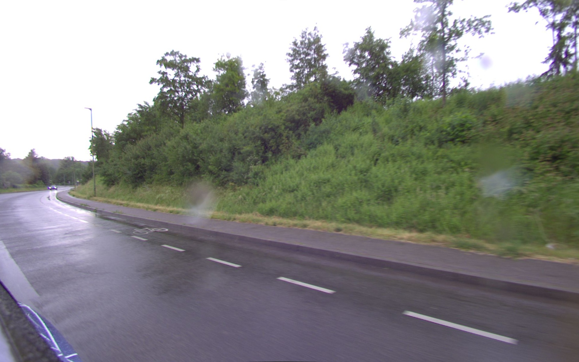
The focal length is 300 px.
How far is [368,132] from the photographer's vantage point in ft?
45.6

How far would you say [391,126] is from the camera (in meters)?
13.2

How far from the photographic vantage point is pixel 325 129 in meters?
16.0

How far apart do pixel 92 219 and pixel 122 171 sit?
13.6 metres

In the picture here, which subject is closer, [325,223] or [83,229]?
[325,223]

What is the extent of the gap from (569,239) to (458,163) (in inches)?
144

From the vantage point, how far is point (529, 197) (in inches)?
274

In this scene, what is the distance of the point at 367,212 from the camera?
865 centimetres

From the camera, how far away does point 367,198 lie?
9.22 metres

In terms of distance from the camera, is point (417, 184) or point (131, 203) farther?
point (131, 203)

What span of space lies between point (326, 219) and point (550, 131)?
6408 mm

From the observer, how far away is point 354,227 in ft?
26.5

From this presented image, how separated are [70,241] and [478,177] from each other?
1107 cm

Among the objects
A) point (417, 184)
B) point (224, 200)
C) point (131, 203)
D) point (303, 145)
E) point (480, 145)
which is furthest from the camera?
point (131, 203)

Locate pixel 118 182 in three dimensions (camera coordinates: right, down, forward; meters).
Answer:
(-15.83, 0.19, 28.55)

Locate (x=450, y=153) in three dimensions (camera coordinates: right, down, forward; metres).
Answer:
(5.48, -0.86, 9.95)

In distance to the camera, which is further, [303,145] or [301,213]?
[303,145]

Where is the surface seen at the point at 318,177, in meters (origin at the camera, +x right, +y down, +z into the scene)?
(1.26, -0.10, 11.24)

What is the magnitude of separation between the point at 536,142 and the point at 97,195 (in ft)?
104

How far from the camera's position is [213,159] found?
15997mm

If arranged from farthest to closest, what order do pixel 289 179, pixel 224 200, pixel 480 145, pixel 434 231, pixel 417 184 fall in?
pixel 224 200 → pixel 289 179 → pixel 480 145 → pixel 417 184 → pixel 434 231

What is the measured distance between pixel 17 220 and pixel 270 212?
463 inches

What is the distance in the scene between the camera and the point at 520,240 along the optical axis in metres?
6.22
